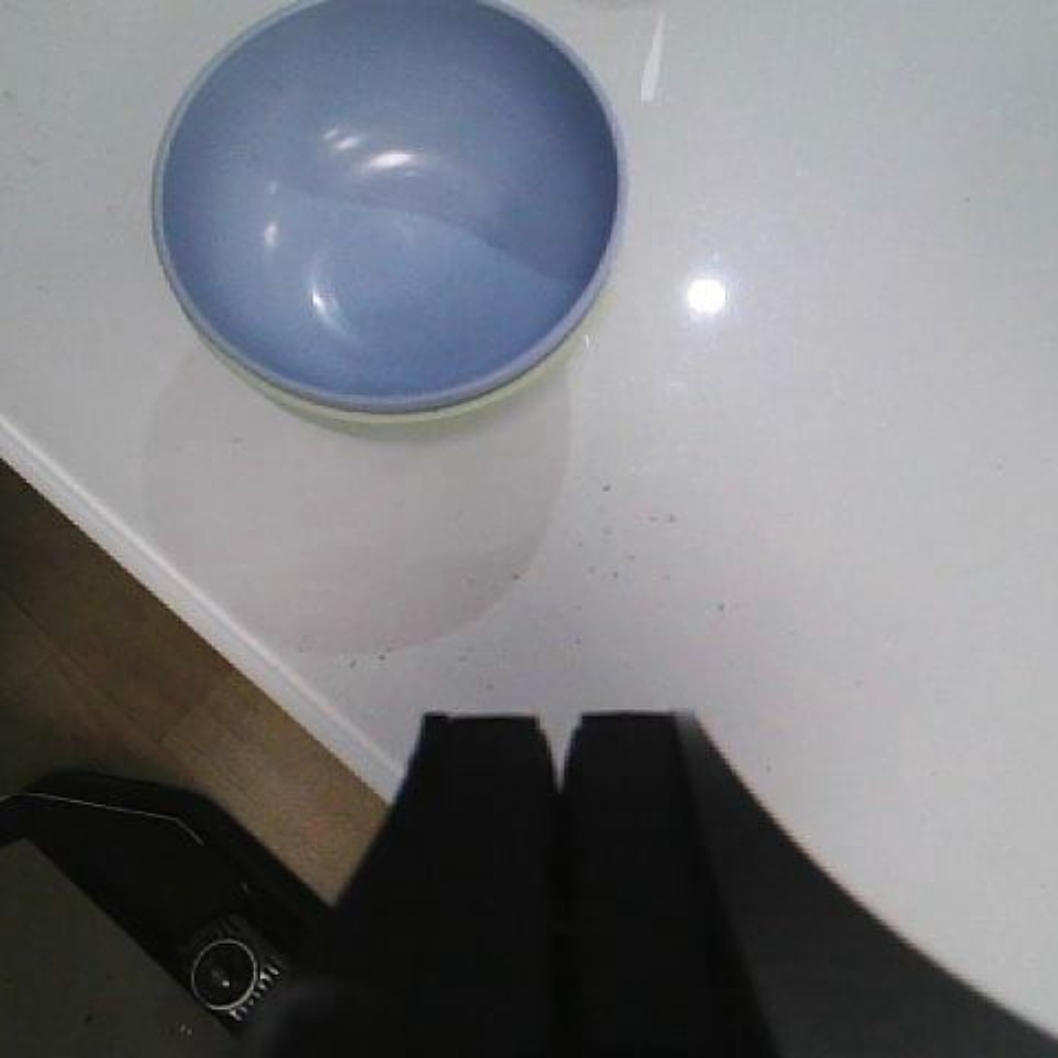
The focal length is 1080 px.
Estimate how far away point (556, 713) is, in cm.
32.9
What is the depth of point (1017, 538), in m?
0.353
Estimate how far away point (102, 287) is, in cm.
37.7
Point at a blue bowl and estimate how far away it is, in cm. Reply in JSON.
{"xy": [389, 199], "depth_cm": 36.8}
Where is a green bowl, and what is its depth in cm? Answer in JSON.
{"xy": [479, 389], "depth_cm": 29.1}
